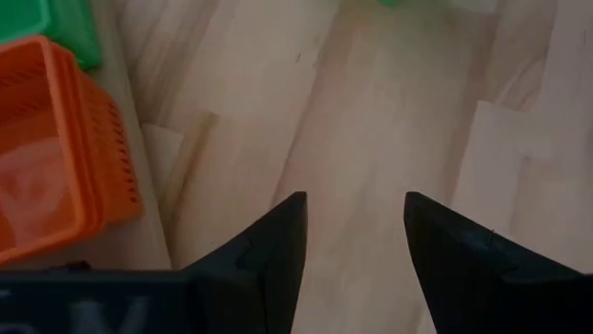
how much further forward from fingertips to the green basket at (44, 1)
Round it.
11 cm
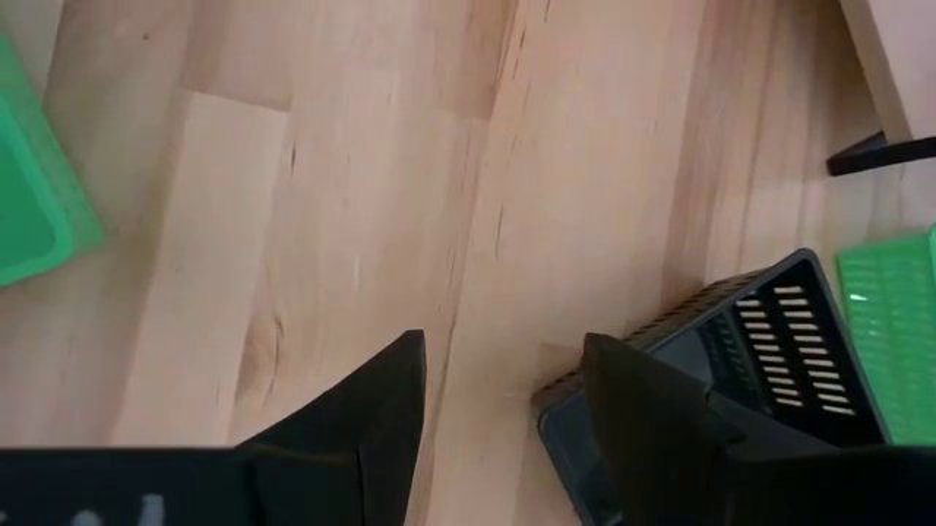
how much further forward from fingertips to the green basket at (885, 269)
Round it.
15 cm
